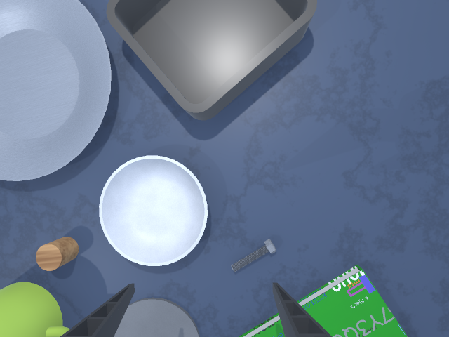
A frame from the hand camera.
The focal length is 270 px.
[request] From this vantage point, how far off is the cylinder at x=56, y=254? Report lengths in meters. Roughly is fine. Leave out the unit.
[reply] 0.27
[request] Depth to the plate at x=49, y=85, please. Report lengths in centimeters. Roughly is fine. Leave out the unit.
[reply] 29
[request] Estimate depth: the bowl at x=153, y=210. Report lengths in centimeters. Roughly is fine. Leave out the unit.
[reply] 28
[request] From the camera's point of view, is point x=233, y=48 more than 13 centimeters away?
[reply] yes
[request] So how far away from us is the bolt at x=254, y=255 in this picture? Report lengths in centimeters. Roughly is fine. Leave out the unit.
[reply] 27
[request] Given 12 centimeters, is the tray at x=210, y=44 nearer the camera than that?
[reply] no
